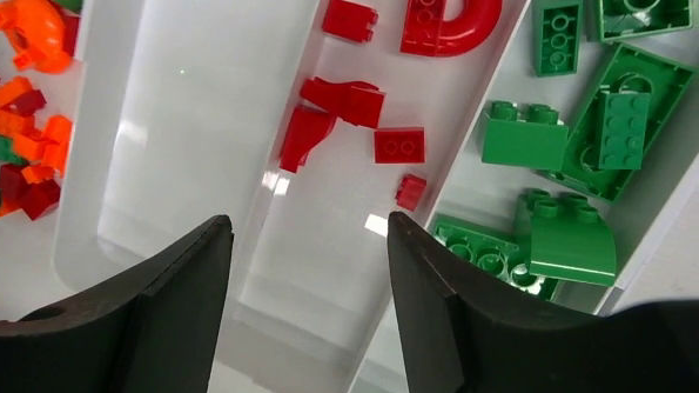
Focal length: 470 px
How far does the small green square brick at pixel <624, 112> sit to either side of the jaws? Round it.

Relative to the jaws, the side-to-side position of the small green square brick at pixel <624, 112> is 13 centimetres right.

how far do the fingers have to go forward to get to the small green square brick at pixel <624, 112>
Round it.

Only counting the approach direction, the small green square brick at pixel <624, 112> is forward of the fingertip plane by 5 centimetres.

my fingertips and the green lego at pixel <556, 13>, less than 30 centimetres apart? (Y/N)

Y.

